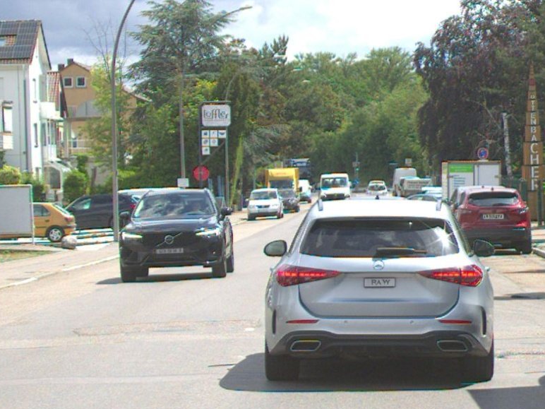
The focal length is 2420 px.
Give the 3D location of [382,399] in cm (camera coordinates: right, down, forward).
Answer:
(81, 141, 1765)

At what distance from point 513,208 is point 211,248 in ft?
49.6

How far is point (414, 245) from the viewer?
60.4 ft

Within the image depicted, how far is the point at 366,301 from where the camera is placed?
1795cm

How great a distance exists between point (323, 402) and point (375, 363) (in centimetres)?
106

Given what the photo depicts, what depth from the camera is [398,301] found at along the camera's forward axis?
58.8ft

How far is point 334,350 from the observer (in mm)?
17944

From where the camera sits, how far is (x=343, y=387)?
1883 centimetres

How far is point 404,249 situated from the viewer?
1793cm

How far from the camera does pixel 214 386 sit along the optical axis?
62.4ft

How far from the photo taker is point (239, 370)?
20640mm

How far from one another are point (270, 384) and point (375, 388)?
866mm

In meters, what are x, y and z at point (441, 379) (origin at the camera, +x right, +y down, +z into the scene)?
(1.37, 1.41, 19.58)

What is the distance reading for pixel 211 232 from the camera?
44.0m

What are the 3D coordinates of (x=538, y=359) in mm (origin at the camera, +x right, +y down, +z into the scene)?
(2396, 1393, 21722)

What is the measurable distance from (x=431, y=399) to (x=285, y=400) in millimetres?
1071
